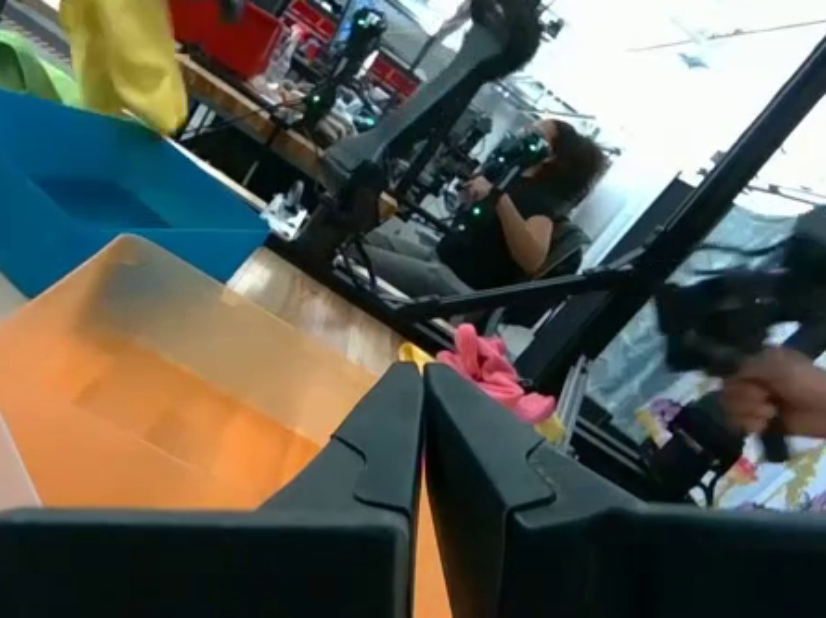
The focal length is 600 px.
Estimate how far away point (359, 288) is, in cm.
77.8
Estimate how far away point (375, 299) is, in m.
0.781
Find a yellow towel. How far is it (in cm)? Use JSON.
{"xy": [117, 25], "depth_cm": 53.9}
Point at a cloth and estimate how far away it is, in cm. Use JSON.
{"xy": [476, 359], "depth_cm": 54.8}
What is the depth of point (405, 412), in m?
0.082
